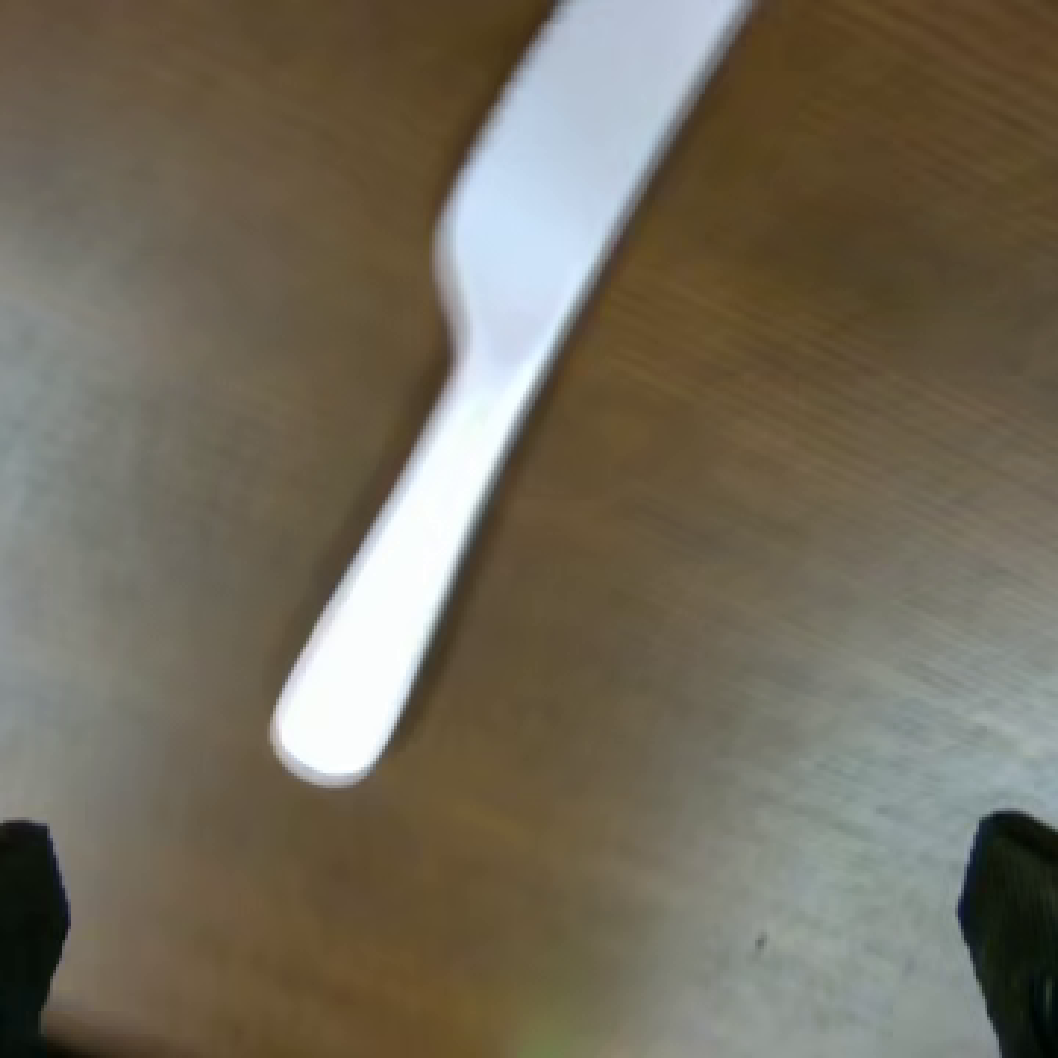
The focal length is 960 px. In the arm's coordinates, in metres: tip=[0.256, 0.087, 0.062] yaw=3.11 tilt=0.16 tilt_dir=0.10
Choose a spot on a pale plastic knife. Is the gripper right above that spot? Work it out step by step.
Pale plastic knife: at (606, 86)
Spot straight below the gripper: (587, 534)
Offset right in the picture ≈ 0.000 m
Offset up in the picture ≈ 0.068 m
Picture right, in the arm's axes = (cos(yaw), sin(yaw)) = (cos(3.11), sin(3.11)) = (-1.000, 0.032)
Picture up, in the arm's axes = (-sin(yaw), cos(yaw)) = (-0.032, -1.000)
Move = offset right × picture right + offset up × picture up = 0.000 × (-1.000, 0.032) + 0.068 × (-0.032, -1.000) = (-0.002, -0.068) m
New position = tip + move = (0.256, 0.087) + (-0.002, -0.068) = (0.254, 0.019) m
Length of the move = √((-0.002)² + (-0.068)²) = 0.068 m
Lined up (within 0.02 m)? 0.068 ≥ 0.02, so no
